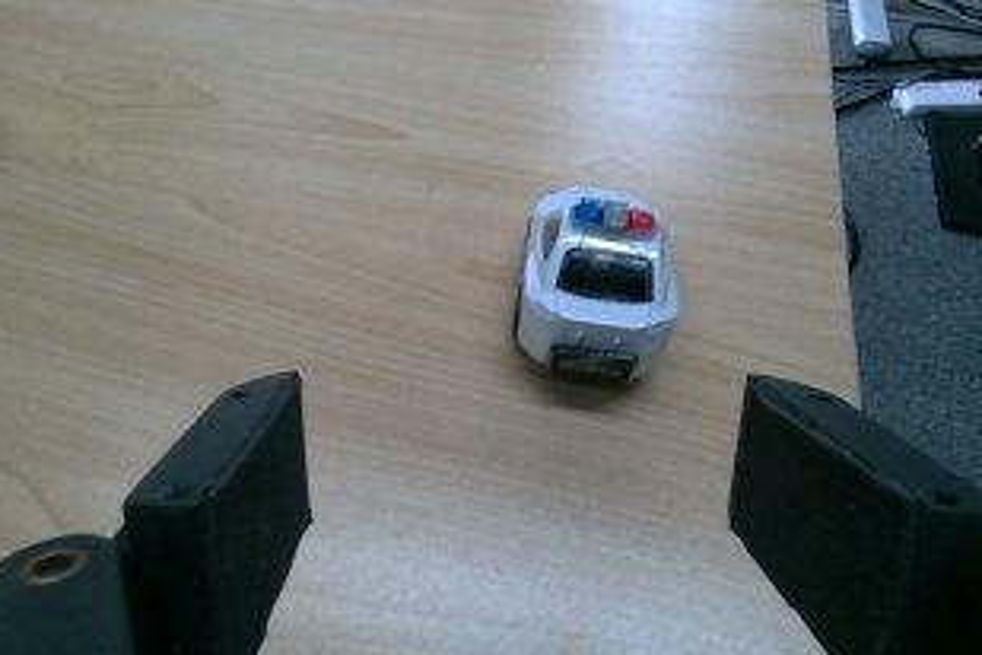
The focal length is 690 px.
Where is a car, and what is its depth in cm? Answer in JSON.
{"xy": [595, 287], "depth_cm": 17.3}
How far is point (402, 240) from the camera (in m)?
0.22
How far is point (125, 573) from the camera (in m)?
0.07
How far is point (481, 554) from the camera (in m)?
0.16
